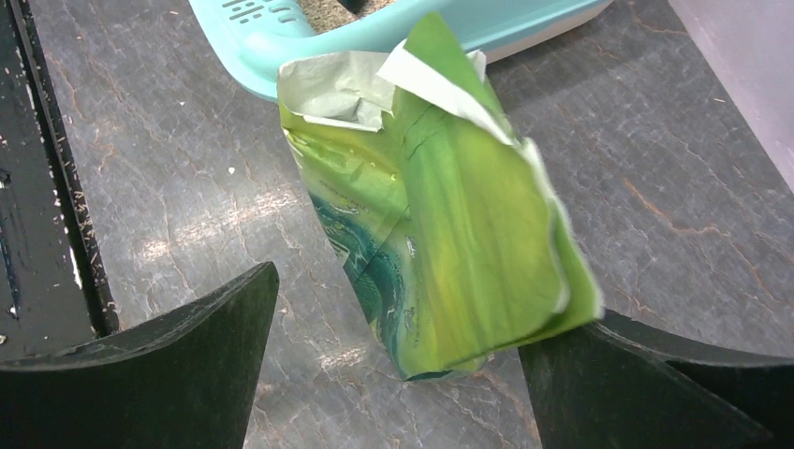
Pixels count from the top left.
Q1. Is the litter box at x=260, y=33 closer to the camera than the green printed plastic bag at x=439, y=208? Answer closer if so, farther if not.
A1. farther

Q2. Hey, if the robot just pushed the gripper straight forward, would it end up more than 0.049 m off from the green printed plastic bag at x=439, y=208? Reply YES or NO.
A2. NO

Q3. left or right: the litter box at x=260, y=33 position relative to gripper in the image?
A3. left

Q4. The green printed plastic bag at x=439, y=208 won't move. To reach it, does the litter box at x=260, y=33 go up or down in the image?
A4. down

